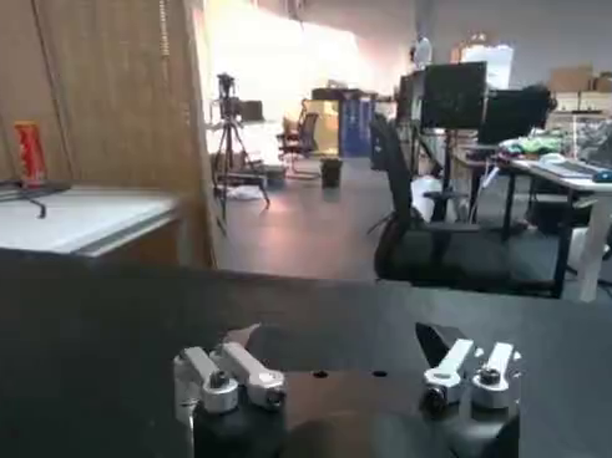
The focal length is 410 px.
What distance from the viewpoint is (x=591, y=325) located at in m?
0.48

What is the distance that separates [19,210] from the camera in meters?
1.09

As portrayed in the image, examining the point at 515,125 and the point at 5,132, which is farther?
the point at 515,125

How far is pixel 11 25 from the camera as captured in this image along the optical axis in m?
1.46

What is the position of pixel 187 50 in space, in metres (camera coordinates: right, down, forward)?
(-0.303, -0.458, 1.057)

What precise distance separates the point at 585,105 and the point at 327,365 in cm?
795.7

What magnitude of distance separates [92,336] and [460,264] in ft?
4.19

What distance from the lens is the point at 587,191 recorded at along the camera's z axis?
130.9 cm

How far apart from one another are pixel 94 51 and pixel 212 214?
0.77m

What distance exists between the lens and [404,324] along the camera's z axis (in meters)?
0.50

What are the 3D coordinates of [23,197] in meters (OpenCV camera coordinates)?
(-0.835, -0.094, 1.225)

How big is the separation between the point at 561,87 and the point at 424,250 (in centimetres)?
672.3

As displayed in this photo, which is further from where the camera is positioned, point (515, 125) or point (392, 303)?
point (515, 125)

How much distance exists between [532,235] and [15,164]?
11.647ft

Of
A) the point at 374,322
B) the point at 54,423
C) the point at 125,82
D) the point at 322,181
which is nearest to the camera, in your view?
the point at 54,423

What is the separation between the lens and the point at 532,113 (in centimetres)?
369.9

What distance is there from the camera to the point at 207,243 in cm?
123.7

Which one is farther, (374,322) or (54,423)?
(374,322)

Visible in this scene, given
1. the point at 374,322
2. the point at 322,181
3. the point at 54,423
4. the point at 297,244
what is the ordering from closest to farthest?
the point at 54,423, the point at 374,322, the point at 297,244, the point at 322,181

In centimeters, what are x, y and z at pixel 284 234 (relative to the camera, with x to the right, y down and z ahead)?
(-18.4, 5.1, 363.4)

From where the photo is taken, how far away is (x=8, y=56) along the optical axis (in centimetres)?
149.8

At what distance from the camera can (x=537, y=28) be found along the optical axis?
6.32m

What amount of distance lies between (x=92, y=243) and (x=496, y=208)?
12.737 feet
